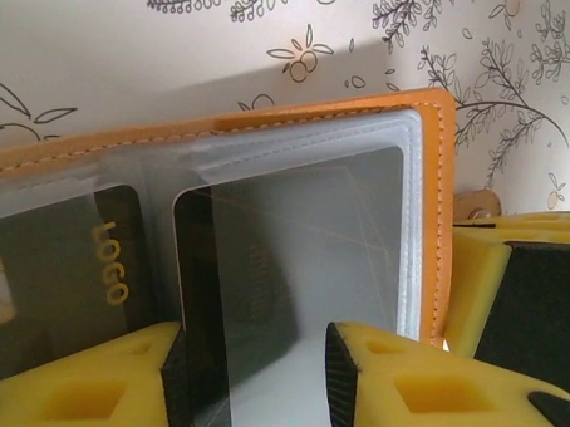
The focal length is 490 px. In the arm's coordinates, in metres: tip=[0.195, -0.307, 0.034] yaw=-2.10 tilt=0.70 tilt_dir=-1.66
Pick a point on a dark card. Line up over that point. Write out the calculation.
Dark card: at (48, 241)
Where the gripper would land: (252, 338)
Error right in the picture ≈ -0.034 m
Error up in the picture ≈ 0.025 m
Picture right, in the arm's axes = (cos(yaw), sin(yaw)) = (cos(-2.10), sin(-2.10)) = (-0.505, -0.863)
Picture up, in the arm's axes = (-sin(yaw), cos(yaw)) = (0.863, -0.505)
Move = error right · picture right + error up · picture up = -0.034 · (-0.505, -0.863) + 0.025 · (0.863, -0.505) = (0.039, 0.017) m
Target = tip + move = (0.195, -0.307) + (0.039, 0.017) = (0.234, -0.290) m
Length of the move = √(0.039² + 0.017²) = 0.043 m
Lined up already (within 0.02 m)? 0.043 ≥ 0.02, so no
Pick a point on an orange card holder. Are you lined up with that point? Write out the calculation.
Orange card holder: at (438, 204)
Where the gripper would land: (252, 338)
Error right in the picture ≈ 0.053 m
Error up in the picture ≈ 0.019 m
Picture right, in the arm's axes = (cos(yaw), sin(yaw)) = (cos(-2.10), sin(-2.10)) = (-0.505, -0.863)
Picture up, in the arm's axes = (-sin(yaw), cos(yaw)) = (0.863, -0.505)
Move = error right · picture right + error up · picture up = 0.053 · (-0.505, -0.863) + 0.019 · (0.863, -0.505) = (-0.010, -0.055) m
Target = tip + move = (0.195, -0.307) + (-0.010, -0.055) = (0.185, -0.362) m
Length of the move = √((-0.010)² + (-0.055)²) = 0.056 m
Lined up (within 0.02 m)? 0.056 ≥ 0.02, so no
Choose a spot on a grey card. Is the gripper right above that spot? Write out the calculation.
Grey card: at (285, 241)
Where the gripper would land: (252, 338)
Error right in the picture ≈ 0.008 m
Error up in the picture ≈ 0.018 m
Picture right, in the arm's axes = (cos(yaw), sin(yaw)) = (cos(-2.10), sin(-2.10)) = (-0.505, -0.863)
Picture up, in the arm's axes = (-sin(yaw), cos(yaw)) = (0.863, -0.505)
Move = error right · picture right + error up · picture up = 0.008 · (-0.505, -0.863) + 0.018 · (0.863, -0.505) = (0.011, -0.016) m
Target = tip + move = (0.195, -0.307) + (0.011, -0.016) = (0.206, -0.323) m
Length of the move = √(0.011² + (-0.016)²) = 0.019 m
Lined up (within 0.02 m)? 0.019 < 0.02, so yes
